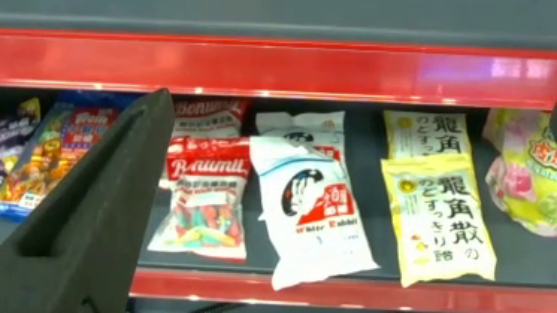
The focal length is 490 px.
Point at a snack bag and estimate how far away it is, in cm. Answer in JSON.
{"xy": [444, 243], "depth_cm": 59.4}
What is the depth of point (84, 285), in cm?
8.3
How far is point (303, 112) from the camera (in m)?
0.723
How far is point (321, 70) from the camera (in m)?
0.313
